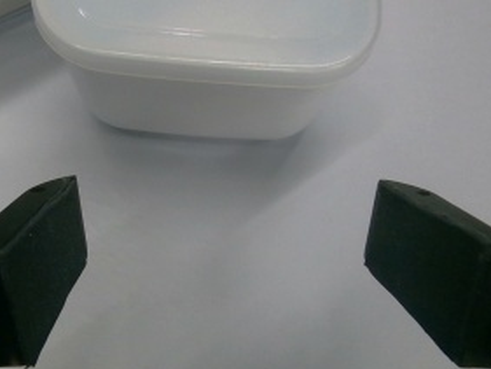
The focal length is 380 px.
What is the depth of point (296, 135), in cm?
19.2
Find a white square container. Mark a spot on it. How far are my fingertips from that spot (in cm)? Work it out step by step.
Where the fingertips would meet: pixel (217, 193), depth ≈ 10.8 cm
White square container: pixel (207, 72), depth ≈ 12.9 cm
Forward = object depth − fingertip depth = 12.9 − 10.8 = 2.1 cm
Right of the fingertips ≈ -0.3 cm
Down from the fingertips ≈ -4.2 cm
Total distance = √(forward² + right² + down²) = √(2.1² + (-0.3)² + (-4.2)²) = 4.7 cm
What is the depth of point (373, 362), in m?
0.162
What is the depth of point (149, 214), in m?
0.175
